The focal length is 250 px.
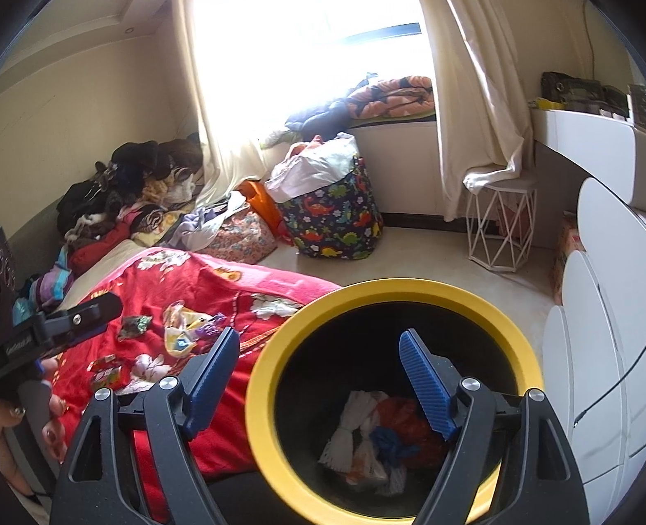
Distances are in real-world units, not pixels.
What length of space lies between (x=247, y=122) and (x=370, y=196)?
42.23 inches

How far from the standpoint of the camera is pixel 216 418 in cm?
22.1

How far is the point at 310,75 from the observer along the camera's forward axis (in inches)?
57.28

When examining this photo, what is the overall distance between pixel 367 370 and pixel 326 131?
134.2cm

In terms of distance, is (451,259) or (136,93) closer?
(451,259)

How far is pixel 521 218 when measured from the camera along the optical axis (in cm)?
86.9

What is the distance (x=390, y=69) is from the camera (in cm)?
117.5

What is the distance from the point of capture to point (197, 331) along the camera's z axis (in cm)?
31.0

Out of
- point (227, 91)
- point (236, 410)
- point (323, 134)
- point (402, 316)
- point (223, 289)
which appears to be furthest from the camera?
point (227, 91)

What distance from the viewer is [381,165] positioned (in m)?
1.361

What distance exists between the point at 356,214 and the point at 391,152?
17.30 inches

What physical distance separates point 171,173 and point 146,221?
392mm

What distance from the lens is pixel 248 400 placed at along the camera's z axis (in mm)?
186

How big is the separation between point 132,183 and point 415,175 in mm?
1876

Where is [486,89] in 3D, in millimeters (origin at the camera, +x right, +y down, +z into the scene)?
(651, -686, 662)

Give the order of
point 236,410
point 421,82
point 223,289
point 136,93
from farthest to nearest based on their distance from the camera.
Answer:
point 136,93 → point 421,82 → point 223,289 → point 236,410

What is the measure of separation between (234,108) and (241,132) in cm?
20.4

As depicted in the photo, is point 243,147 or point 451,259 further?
point 243,147

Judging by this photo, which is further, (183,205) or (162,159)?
(183,205)

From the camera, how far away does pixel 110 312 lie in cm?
12.1

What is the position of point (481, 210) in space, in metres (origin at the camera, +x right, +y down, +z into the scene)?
(0.786, -0.260, 1.056)

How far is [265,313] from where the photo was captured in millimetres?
343

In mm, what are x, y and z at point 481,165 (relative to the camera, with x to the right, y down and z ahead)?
(733, -450, 937)
